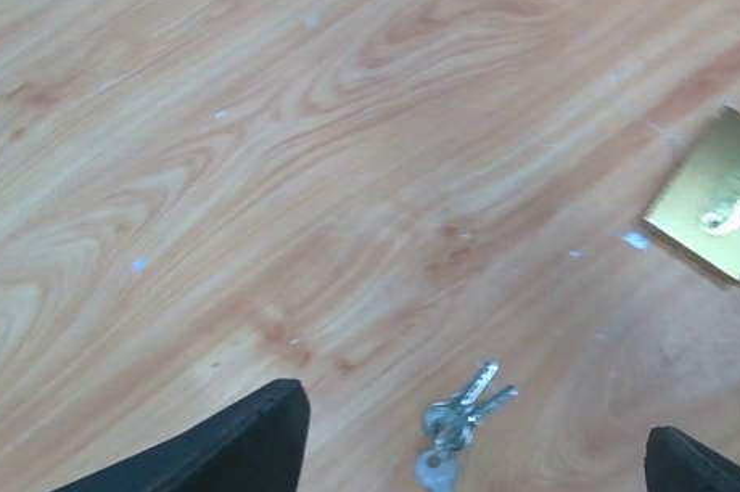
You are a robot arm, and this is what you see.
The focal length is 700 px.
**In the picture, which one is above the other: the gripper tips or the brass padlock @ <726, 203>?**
The brass padlock @ <726, 203> appears above the gripper tips in the picture.

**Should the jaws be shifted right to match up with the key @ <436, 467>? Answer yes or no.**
No.

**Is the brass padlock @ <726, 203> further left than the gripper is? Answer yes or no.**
No.

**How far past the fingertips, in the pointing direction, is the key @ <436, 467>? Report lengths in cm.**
Estimated 7.3 cm.

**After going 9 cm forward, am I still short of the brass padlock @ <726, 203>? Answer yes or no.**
Yes.

